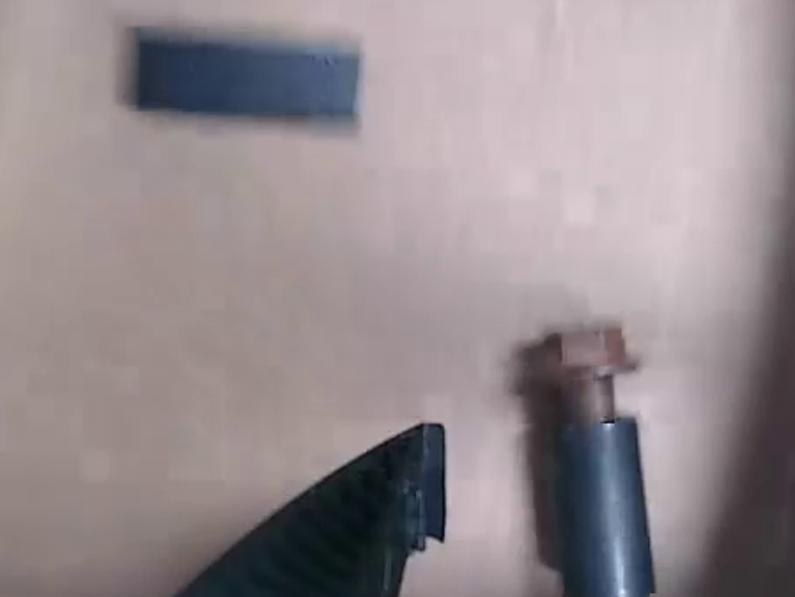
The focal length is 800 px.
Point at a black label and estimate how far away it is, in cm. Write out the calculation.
Position in the image: (243, 73)
Endpoints: (128, 66), (359, 85)
Span in pixels = √((359 − 128)² + (85 − 66)²) = 232 px
Real span ≈ 5.0 cm
Depth = focal length × real span / span in pixels = 800 × 5.0 / 232 = 17.2 cm
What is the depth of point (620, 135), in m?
0.170
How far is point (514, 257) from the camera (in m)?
0.171
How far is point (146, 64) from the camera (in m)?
0.173
